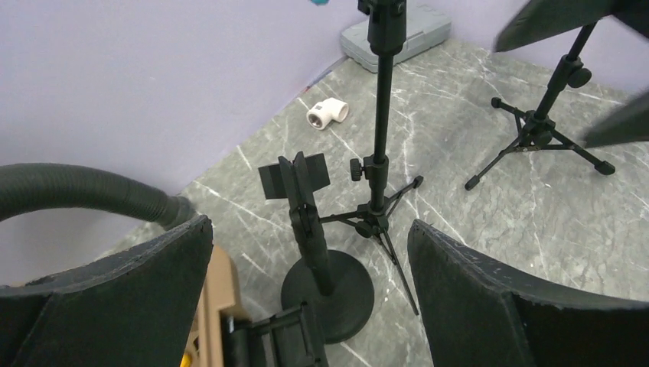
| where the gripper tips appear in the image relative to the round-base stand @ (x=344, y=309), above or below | above |
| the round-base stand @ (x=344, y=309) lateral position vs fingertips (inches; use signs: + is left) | -1 |
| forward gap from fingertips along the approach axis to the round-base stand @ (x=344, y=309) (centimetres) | 5 |
